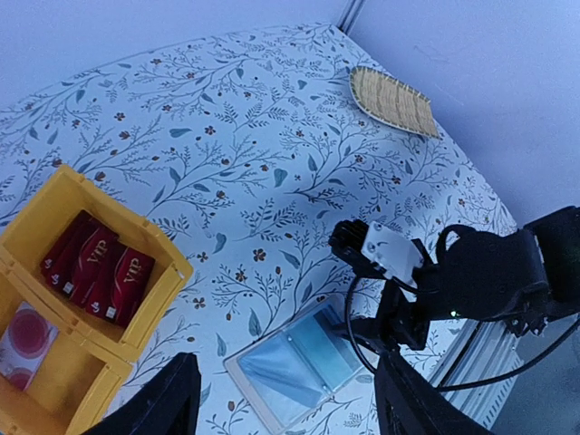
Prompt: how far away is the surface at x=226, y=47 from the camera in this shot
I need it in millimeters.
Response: 539 mm

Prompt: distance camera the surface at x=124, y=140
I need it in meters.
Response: 0.384 m

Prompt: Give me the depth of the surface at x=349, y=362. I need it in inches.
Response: 13.3 in

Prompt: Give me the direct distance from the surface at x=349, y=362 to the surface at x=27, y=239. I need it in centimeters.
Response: 38.8 cm

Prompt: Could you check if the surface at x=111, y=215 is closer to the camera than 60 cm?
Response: Yes

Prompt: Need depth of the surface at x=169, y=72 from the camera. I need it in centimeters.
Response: 46.7 cm

